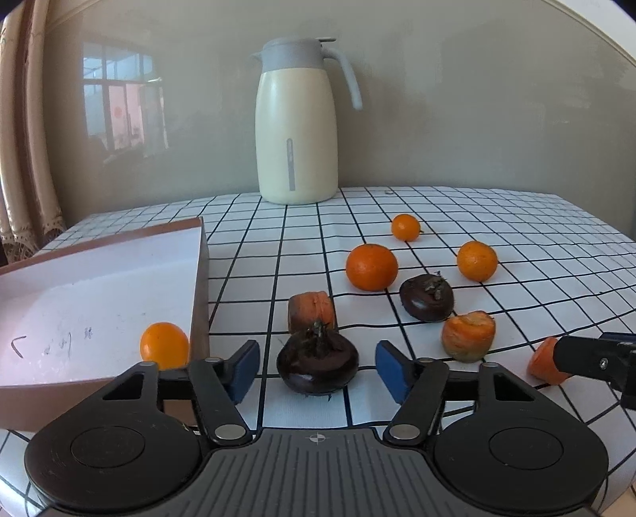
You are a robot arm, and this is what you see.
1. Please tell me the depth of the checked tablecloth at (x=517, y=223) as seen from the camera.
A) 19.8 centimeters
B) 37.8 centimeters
B) 37.8 centimeters
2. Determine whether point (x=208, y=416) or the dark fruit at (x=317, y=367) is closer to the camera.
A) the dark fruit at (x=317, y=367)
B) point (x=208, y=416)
B) point (x=208, y=416)
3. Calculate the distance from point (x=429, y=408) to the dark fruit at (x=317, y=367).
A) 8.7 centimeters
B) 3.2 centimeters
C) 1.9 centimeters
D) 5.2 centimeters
A) 8.7 centimeters
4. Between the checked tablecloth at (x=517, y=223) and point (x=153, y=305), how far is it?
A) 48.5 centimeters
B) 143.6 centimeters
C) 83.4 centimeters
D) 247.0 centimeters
A) 48.5 centimeters
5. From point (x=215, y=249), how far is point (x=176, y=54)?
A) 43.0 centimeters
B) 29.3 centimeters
A) 43.0 centimeters
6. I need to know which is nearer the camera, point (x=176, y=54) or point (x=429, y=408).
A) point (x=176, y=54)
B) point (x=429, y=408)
B) point (x=429, y=408)
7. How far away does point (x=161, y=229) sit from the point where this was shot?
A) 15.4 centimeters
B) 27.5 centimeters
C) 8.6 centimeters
B) 27.5 centimeters
